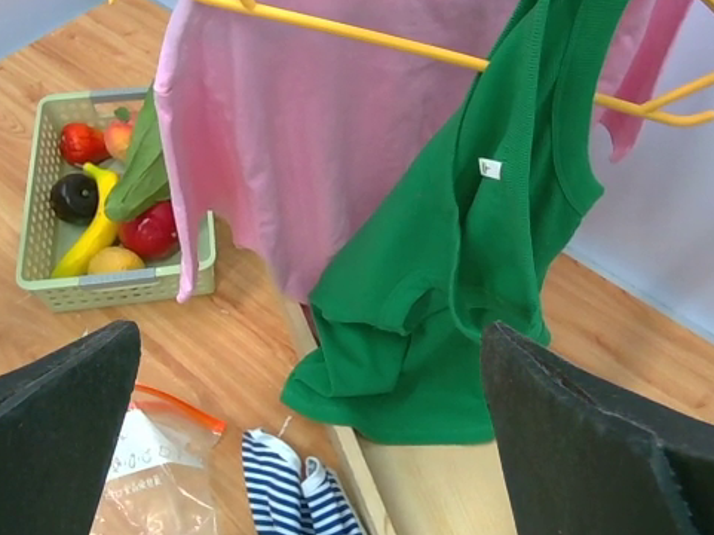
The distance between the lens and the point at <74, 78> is 87.3 cm.
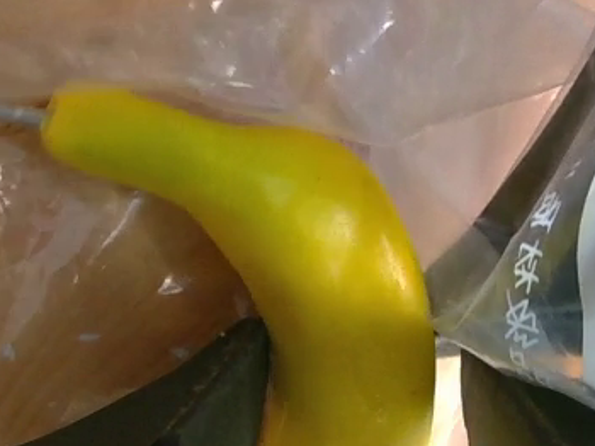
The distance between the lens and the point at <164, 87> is 12.6 cm.
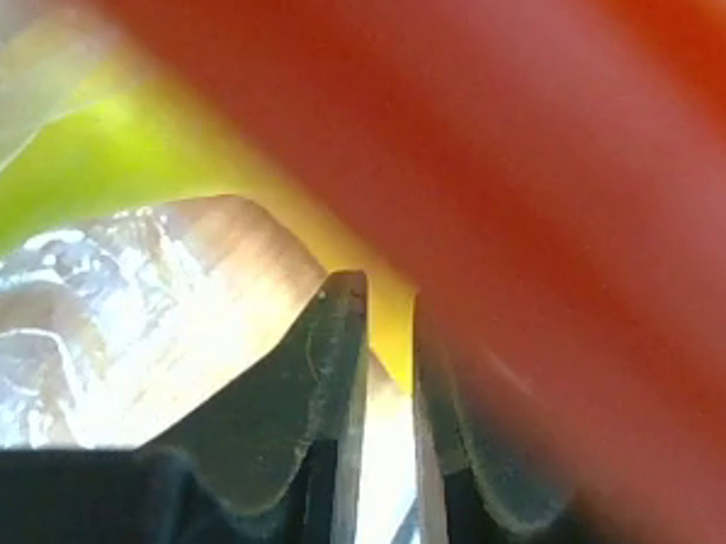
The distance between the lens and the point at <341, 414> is 9.6 cm.
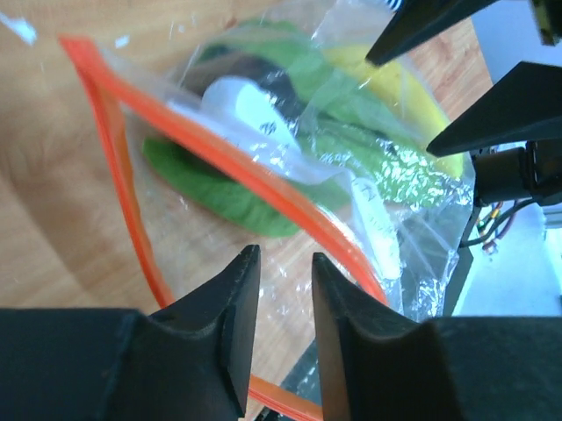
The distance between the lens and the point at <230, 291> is 9.4 cm.
